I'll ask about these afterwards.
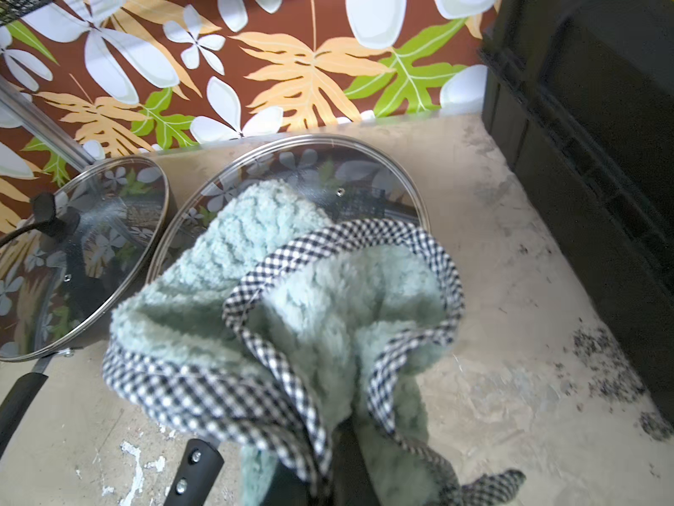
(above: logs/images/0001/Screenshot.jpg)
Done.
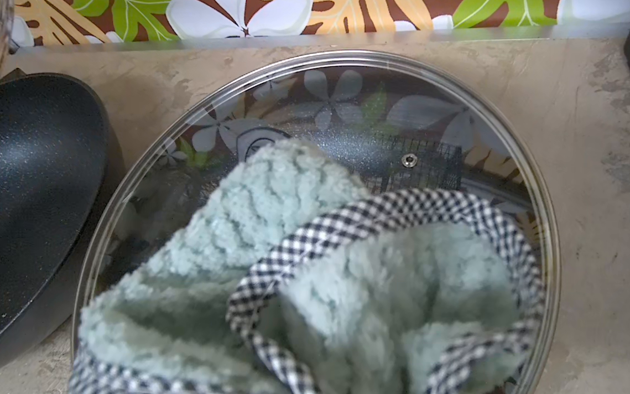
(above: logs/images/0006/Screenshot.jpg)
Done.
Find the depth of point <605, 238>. 26.3 cm.
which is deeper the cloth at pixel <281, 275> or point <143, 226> Point <143, 226>.
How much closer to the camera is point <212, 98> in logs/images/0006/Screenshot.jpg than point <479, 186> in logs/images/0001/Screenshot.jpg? 5.1 cm.
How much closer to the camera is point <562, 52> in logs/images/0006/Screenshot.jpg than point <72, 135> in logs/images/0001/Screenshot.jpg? 29.2 cm.
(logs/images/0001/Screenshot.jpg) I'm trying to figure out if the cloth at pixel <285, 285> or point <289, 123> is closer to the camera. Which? The cloth at pixel <285, 285>.
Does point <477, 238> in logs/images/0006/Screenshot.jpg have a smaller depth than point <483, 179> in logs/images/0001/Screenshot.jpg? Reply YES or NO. YES.
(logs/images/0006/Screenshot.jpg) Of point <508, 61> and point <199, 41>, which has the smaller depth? Point <508, 61>.
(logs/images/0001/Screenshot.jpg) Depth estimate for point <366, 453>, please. 7.5 cm.
